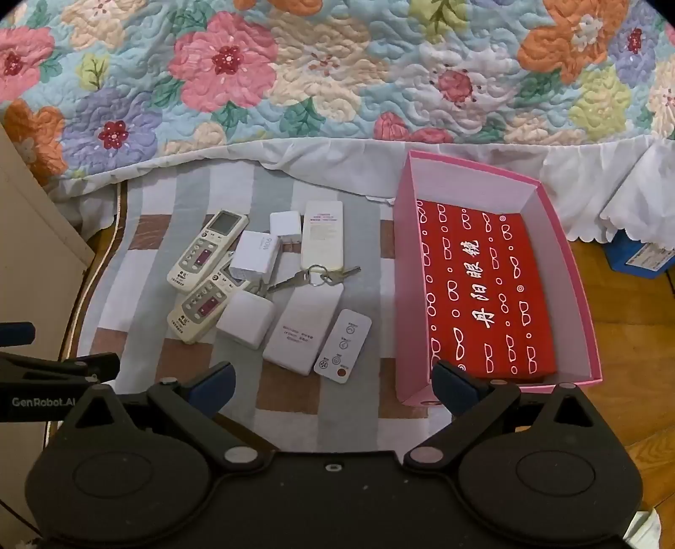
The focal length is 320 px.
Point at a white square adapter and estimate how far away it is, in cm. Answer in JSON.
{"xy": [247, 319], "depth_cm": 35.0}
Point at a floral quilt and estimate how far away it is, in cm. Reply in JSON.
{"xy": [338, 85], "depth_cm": 33.9}
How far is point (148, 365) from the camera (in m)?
0.35
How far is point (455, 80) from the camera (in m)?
0.27
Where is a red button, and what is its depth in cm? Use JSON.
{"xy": [341, 372], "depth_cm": 34.1}
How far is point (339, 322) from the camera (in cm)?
37.0
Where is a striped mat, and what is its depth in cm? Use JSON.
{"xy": [295, 406], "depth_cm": 32.9}
